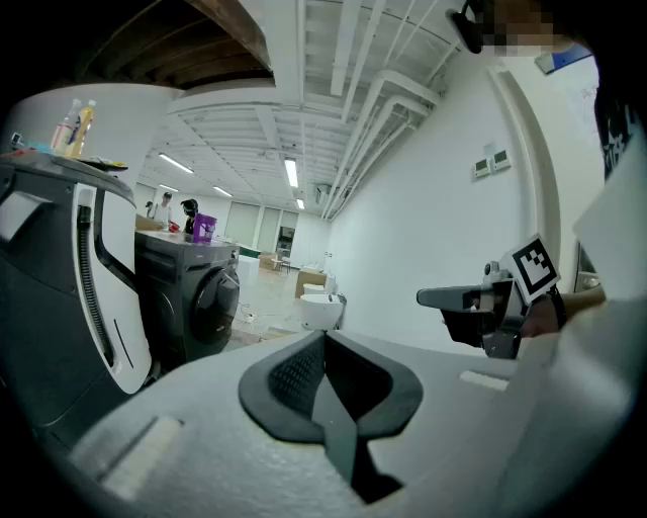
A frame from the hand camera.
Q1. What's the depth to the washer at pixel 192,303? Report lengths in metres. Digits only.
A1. 0.627

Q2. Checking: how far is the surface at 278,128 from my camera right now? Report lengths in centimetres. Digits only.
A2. 189.4

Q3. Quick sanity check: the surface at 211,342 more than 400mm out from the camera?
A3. yes

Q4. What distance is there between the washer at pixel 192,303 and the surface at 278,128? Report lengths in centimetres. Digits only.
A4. 254.7

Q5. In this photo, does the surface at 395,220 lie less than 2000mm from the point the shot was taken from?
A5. yes

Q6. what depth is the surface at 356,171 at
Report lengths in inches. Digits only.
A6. 93.8

